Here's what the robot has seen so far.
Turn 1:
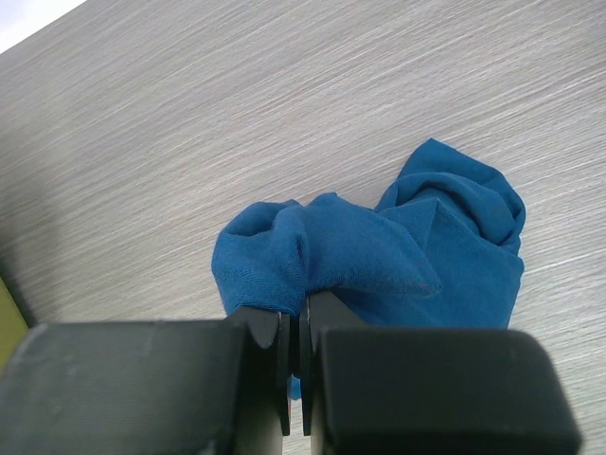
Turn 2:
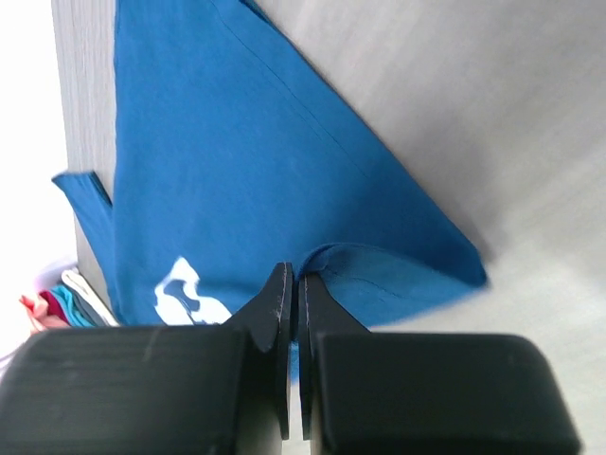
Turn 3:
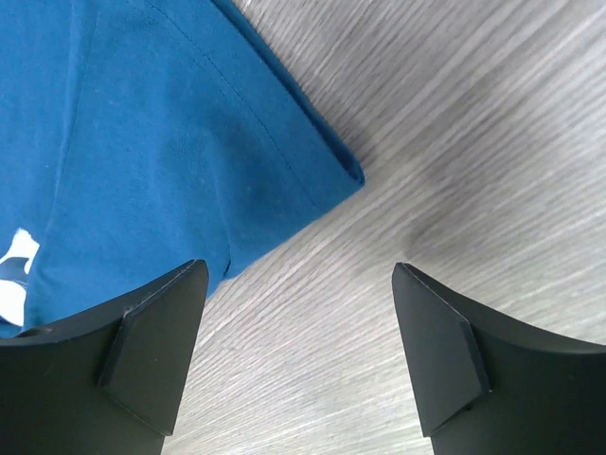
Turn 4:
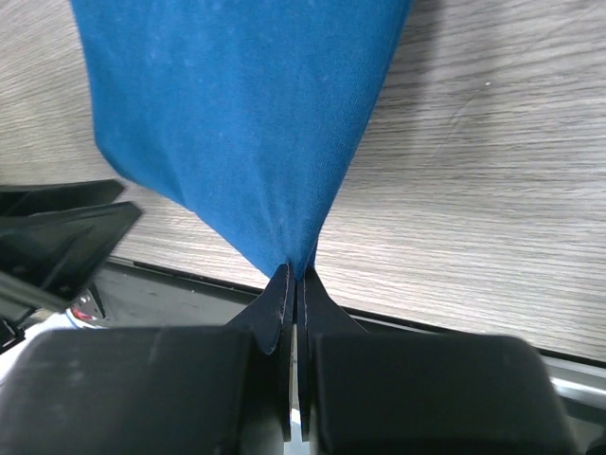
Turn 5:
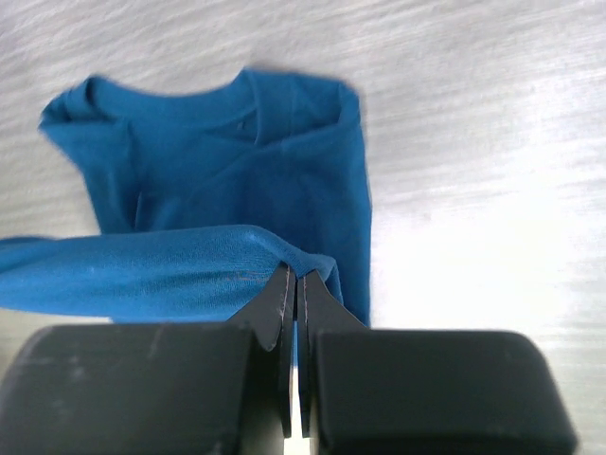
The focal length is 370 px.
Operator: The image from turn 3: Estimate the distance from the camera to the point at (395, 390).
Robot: around 19.1 centimetres
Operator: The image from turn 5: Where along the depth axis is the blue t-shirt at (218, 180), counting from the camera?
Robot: around 27.1 centimetres
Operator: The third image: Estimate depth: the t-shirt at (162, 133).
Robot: around 18.7 centimetres
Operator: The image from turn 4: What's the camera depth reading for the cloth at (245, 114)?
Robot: around 19.3 centimetres
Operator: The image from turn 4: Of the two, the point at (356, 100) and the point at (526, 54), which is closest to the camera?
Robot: the point at (526, 54)
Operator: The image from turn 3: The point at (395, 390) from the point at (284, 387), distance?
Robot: around 7.4 centimetres
